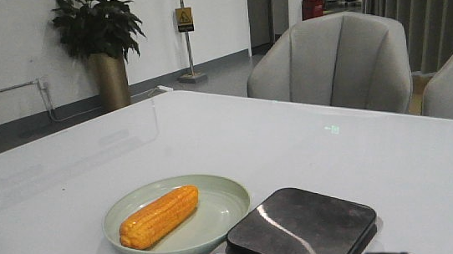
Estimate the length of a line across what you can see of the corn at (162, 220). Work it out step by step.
Actual span ≈ 4.4 cm
Edges: (150, 203), (170, 231)
Span in pixels = √((170 - 150)² + (231 - 203)²) = 34 px
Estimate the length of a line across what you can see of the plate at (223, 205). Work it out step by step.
Actual span ≈ 19.1 cm
Edges: (104, 232), (249, 203)
Span in pixels = √((249 - 104)² + (232 - 203)²) = 148 px
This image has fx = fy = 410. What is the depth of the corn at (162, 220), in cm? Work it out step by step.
Distance = focal length · actual span / span in pixels = 410 · 4.4 / 34 = 53.1 cm
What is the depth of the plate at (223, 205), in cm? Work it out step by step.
Distance = focal length · actual span / span in pixels = 410 · 19.1 / 148 = 52.9 cm
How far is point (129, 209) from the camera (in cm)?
59.2
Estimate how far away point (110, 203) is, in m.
0.642
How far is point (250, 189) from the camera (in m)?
0.642
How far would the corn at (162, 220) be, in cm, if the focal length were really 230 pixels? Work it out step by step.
Distance = focal length · actual span / span in pixels = 230 · 4.4 / 34 = 29.8 cm
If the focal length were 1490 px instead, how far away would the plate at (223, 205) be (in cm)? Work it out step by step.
Distance = focal length · actual span / span in pixels = 1490 · 19.1 / 148 = 192.3 cm
